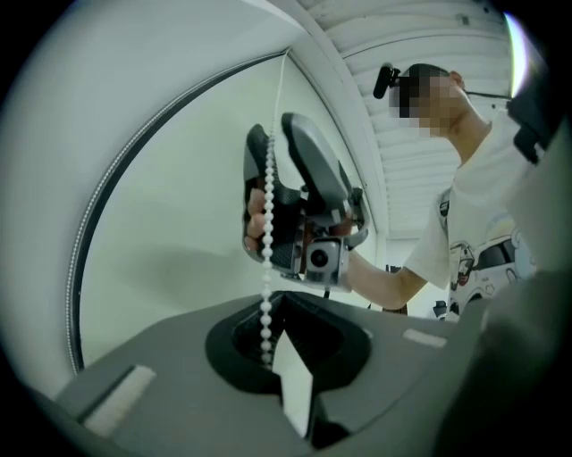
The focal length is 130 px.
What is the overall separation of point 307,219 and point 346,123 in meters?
1.314

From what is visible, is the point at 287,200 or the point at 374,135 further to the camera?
the point at 374,135

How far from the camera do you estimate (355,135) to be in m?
1.039

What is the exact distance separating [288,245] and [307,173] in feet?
0.240

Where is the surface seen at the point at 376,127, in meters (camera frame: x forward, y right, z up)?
(1.093, 1.000, 1.087)

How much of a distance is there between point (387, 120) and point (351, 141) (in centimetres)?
52.0

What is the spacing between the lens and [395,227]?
2.888 meters

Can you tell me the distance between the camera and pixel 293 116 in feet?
0.209

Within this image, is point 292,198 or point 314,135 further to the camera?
point 292,198

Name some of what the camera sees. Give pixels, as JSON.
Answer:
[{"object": "bead chain", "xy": [265, 260]}]

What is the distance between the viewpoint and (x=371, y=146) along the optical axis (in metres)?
1.184

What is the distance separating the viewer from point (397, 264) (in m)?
2.392

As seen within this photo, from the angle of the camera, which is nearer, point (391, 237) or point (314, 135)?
point (314, 135)

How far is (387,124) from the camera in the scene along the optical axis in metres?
1.016

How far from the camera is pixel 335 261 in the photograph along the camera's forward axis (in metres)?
0.123

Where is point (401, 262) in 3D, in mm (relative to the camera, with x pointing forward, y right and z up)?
(2353, 2562, -785)

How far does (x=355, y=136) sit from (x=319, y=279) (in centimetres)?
144.0

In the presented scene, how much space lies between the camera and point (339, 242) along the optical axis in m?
0.126
